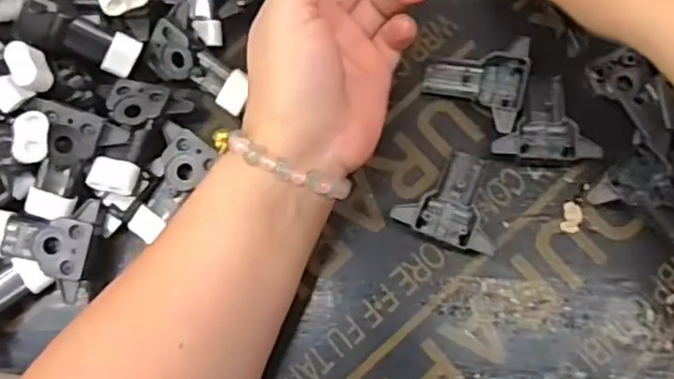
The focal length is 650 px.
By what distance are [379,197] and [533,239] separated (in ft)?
0.302

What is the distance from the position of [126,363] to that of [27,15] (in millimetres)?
197

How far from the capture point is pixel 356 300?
0.376 meters

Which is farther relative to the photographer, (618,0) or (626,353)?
(626,353)

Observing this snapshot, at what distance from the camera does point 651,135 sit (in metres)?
0.369

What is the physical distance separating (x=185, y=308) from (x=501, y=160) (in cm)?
20.0

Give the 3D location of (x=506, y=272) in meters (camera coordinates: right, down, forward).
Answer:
(0.097, 0.048, 0.374)

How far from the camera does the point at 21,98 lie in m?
0.351

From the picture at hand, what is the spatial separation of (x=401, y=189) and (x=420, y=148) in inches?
1.11

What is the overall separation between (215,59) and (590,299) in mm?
258

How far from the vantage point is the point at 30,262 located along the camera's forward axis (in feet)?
1.228

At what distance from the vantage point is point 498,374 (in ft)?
1.190

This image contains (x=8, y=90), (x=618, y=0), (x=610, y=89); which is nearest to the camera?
(x=618, y=0)

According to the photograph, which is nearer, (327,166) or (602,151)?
(327,166)

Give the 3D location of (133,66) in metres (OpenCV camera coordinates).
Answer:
(-0.121, -0.073, 0.388)

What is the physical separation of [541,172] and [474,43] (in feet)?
0.293

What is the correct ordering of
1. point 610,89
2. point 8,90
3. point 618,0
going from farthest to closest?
point 610,89
point 8,90
point 618,0

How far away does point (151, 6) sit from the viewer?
0.380 meters

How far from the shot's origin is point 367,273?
1.247 ft

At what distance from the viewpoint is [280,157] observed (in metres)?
0.302

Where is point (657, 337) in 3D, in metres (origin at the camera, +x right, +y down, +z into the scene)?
(0.178, 0.082, 0.363)

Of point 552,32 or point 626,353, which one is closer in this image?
point 626,353

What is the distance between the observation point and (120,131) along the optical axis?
37.2 cm
